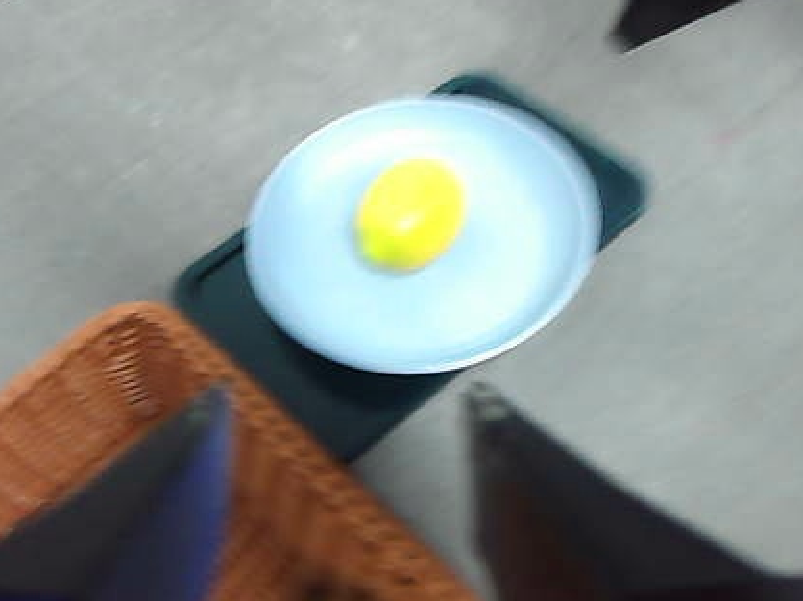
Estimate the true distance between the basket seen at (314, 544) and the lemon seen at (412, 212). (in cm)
18.5 centimeters
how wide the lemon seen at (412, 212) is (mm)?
61 millimeters
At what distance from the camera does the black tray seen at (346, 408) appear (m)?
0.475 meters
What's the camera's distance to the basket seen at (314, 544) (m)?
0.409 meters
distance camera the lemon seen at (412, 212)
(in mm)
489 millimeters
